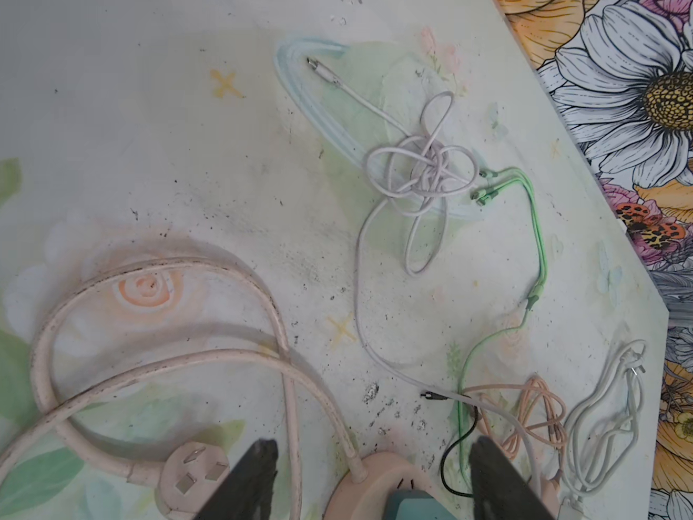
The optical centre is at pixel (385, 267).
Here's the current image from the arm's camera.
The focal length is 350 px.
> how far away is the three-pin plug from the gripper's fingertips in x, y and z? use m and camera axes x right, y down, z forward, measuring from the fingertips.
(-0.098, 0.061, 0.101)
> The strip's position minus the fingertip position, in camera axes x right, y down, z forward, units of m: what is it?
(-0.008, 0.113, 0.162)
